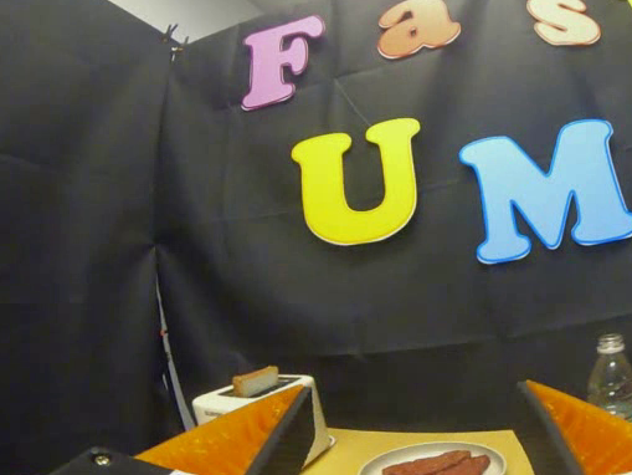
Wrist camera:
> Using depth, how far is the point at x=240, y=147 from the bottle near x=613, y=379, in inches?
40.4
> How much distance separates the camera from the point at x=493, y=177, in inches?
29.4
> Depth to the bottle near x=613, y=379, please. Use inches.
12.5
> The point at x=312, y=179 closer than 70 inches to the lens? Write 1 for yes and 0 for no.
1
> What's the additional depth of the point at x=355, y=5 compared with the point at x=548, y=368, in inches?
15.5
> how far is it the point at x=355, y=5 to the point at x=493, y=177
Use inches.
29.6
